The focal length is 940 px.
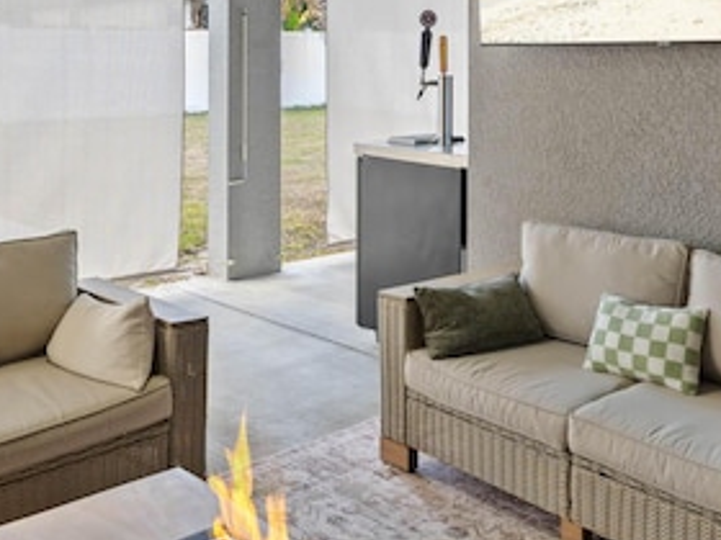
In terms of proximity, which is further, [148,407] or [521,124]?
[521,124]

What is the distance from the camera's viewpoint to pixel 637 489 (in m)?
2.60

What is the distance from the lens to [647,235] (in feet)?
11.4

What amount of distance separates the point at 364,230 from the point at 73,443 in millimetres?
2320

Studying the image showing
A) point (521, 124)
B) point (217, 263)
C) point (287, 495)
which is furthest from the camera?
point (217, 263)

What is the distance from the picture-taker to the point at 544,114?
12.4 feet

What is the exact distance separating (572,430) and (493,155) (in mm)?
1581

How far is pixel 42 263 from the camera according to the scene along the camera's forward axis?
3168mm

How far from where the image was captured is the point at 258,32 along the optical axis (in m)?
5.79

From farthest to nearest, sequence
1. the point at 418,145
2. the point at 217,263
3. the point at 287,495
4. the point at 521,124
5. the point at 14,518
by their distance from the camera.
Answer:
1. the point at 217,263
2. the point at 418,145
3. the point at 521,124
4. the point at 287,495
5. the point at 14,518

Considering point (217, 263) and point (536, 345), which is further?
point (217, 263)

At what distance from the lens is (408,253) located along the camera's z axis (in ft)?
15.2

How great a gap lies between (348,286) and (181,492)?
366 centimetres

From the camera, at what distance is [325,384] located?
4.26 m

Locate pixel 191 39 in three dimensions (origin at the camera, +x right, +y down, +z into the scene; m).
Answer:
(-1.09, -1.50, 5.96)

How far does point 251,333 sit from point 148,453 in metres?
2.06

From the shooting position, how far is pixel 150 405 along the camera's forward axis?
9.63ft

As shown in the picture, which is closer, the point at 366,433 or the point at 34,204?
the point at 366,433

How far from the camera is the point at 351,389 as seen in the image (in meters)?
4.20

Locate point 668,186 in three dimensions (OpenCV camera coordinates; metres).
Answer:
(1.11, -0.31, 3.38)

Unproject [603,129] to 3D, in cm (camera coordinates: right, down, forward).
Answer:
(93, -54, 356)

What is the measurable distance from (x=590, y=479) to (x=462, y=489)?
603mm

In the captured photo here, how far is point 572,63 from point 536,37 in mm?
180
